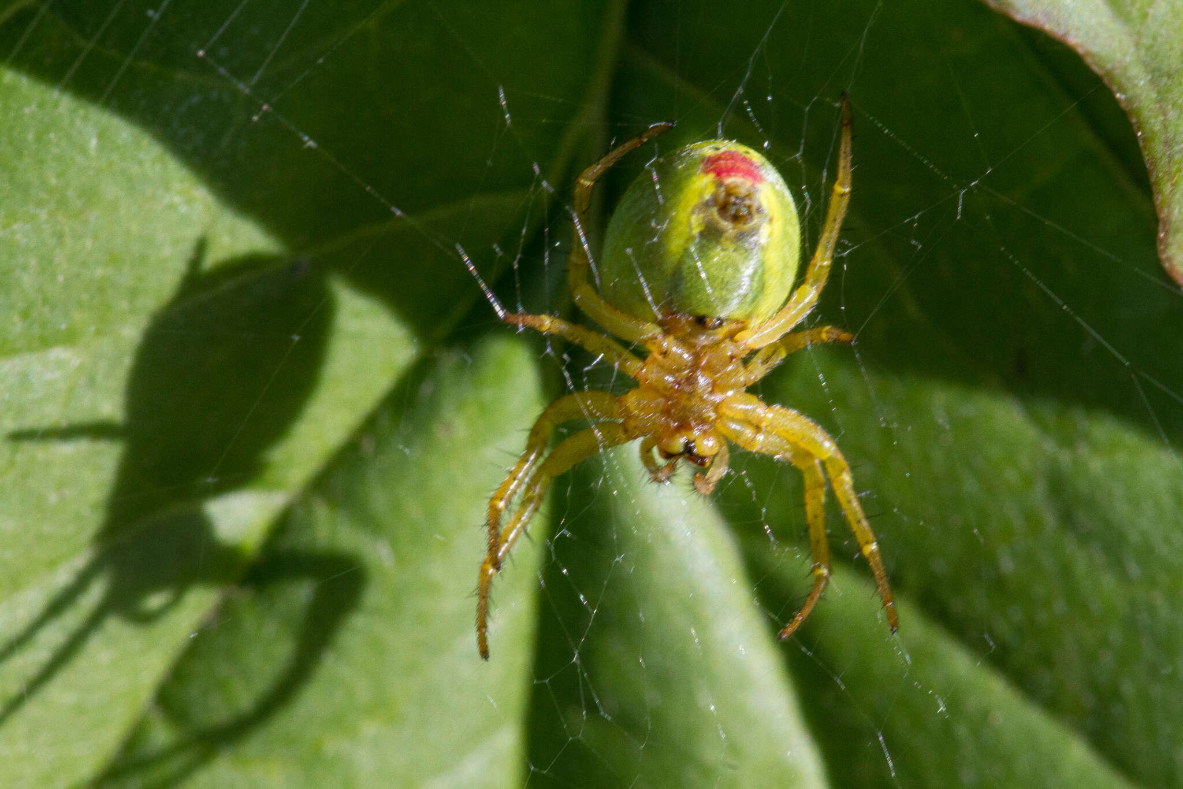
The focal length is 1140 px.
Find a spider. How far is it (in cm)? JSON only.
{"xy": [692, 340], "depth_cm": 2.3}
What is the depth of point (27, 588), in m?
0.020
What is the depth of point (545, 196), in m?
0.021
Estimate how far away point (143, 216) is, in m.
0.019
